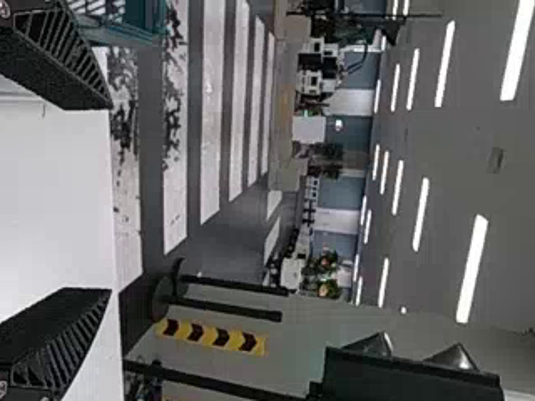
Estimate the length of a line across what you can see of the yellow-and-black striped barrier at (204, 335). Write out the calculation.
Physical size ≈ 78.9 cm
Edges: (155, 326), (264, 346)
Size in the image = √((264 - 155)² + (346 - 326)²) = 111 px
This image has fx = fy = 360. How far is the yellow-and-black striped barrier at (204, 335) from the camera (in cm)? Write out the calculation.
Depth = focal length · physical size / size in the image = 360 · 78.9 / 111 = 255.9 cm
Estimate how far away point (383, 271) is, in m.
8.612
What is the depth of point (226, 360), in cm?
250.0
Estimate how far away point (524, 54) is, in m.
3.224
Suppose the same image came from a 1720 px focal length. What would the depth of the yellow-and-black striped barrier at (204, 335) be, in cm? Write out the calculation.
Depth = focal length · physical size / size in the image = 1720 · 78.9 / 111 = 1222.6 cm
